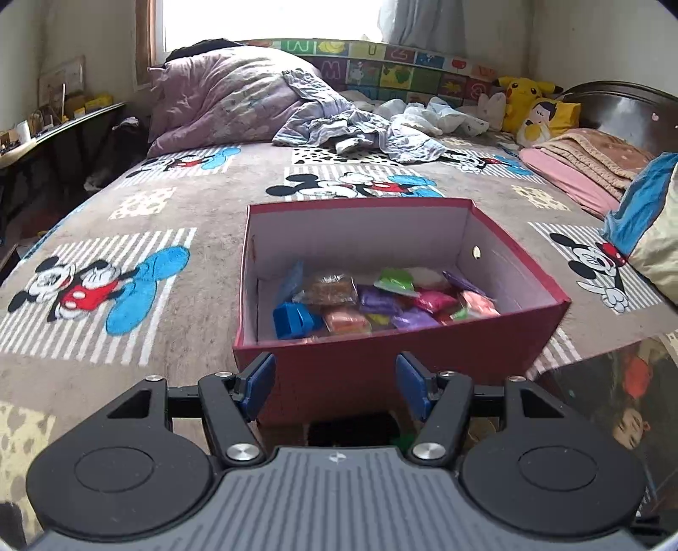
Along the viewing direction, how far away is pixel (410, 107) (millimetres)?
1206 millimetres
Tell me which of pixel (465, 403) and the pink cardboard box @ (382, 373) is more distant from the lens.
the pink cardboard box @ (382, 373)
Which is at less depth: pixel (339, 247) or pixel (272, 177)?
pixel (339, 247)
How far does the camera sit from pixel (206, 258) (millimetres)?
432 millimetres
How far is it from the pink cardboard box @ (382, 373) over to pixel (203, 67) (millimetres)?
1237 millimetres
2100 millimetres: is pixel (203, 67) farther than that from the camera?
no
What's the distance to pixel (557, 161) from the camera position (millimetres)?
845 millimetres
